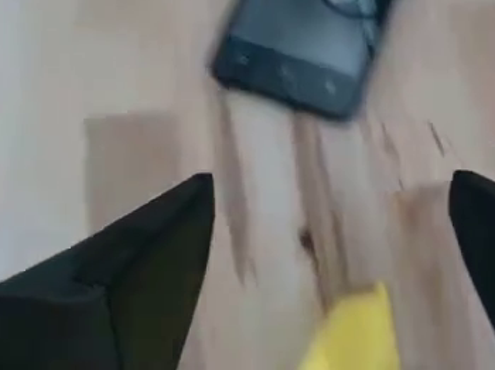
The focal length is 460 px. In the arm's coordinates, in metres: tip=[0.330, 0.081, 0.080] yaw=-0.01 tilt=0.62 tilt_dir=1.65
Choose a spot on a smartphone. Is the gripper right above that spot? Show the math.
Smartphone: at (318, 12)
Going straight down, the gripper lands at: (332, 216)
Offset right in the image ≈ -0.006 m
Offset up in the image ≈ 0.095 m
Image right, in the arm's axes = (cos(yaw), sin(yaw)) = (cos(-0.01), sin(-0.01)) = (1.000, -0.010)
Image up, in the arm's axes = (-sin(yaw), cos(yaw)) = (0.010, 1.000)
Move = offset right × image right + offset up × image up = -0.006 × (1.000, -0.010) + 0.095 × (0.010, 1.000) = (-0.005, 0.095) m
Goal = tip + move = (0.330, 0.081) + (-0.005, 0.095) = (0.325, 0.176) m
Distance to move = √((-0.005)² + 0.095²) = 0.095 m
Lined up (within 0.02 m)? 0.095 ≥ 0.02, so no
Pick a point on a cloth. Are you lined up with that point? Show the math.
Cloth: at (352, 331)
Going straight down, the gripper lands at: (332, 216)
Offset right in the image ≈ 0.006 m
Offset up in the image ≈ -0.042 m
Image right, in the arm's axes = (cos(yaw), sin(yaw)) = (cos(-0.01), sin(-0.01)) = (1.000, -0.010)
Image up, in the arm's axes = (-sin(yaw), cos(yaw)) = (0.010, 1.000)
Move = offset right × image right + offset up × image up = 0.006 × (1.000, -0.010) + (-0.042) × (0.010, 1.000) = (0.006, -0.042) m
Goal = tip + move = (0.330, 0.081) + (0.006, -0.042) = (0.336, 0.039) m
Distance to move = √(0.006² + (-0.042)²) = 0.042 m
Lined up (within 0.02 m)? 0.042 ≥ 0.02, so no
